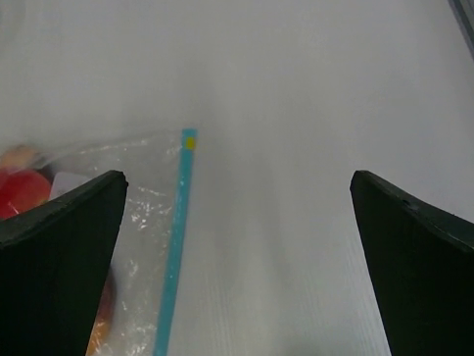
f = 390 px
1. What's the approach distance from the fingertips to the zip strip at x=176, y=229? Reply in plain English.
10.8 cm along the approach axis.
2. teleop check: sideways distance from claw to the zip strip at x=176, y=229? Reply in plain English.
It's 7.5 cm to the left.
